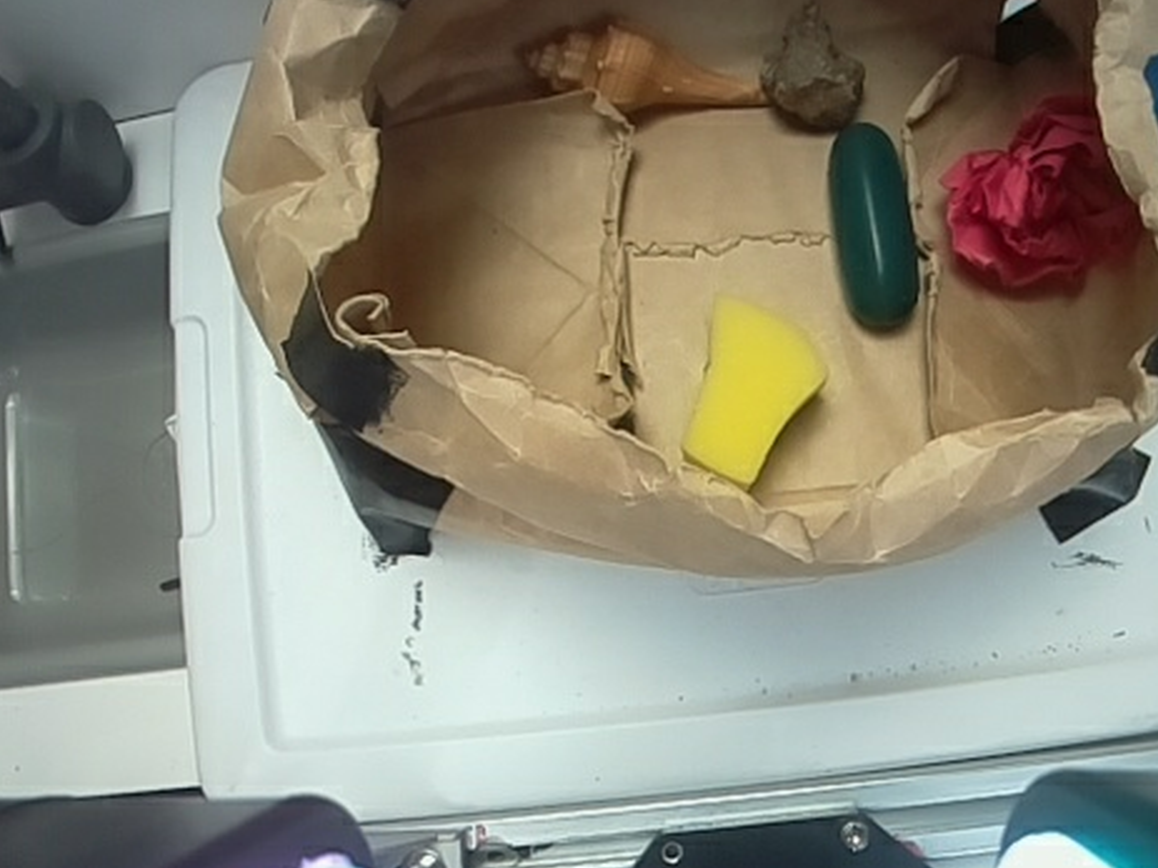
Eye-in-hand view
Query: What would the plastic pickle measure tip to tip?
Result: 75 mm
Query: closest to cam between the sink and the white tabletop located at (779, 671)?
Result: the white tabletop
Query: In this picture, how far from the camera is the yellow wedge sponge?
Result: 263 mm
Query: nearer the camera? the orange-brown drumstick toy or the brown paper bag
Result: the brown paper bag
